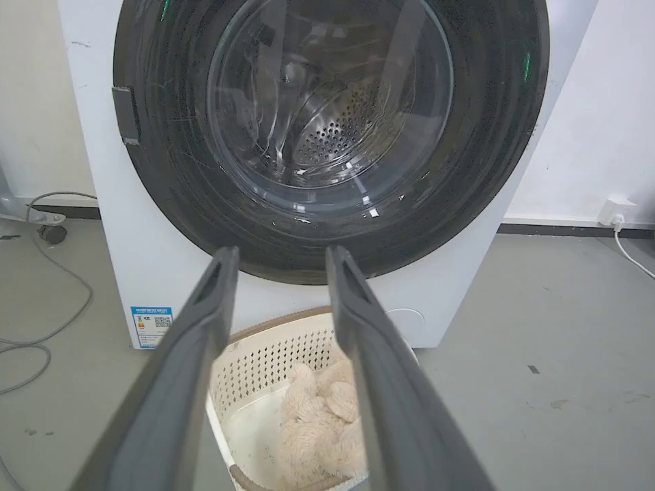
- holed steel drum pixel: (332, 129)
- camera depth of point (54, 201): 94.3 cm
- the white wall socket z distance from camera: 126.8 cm
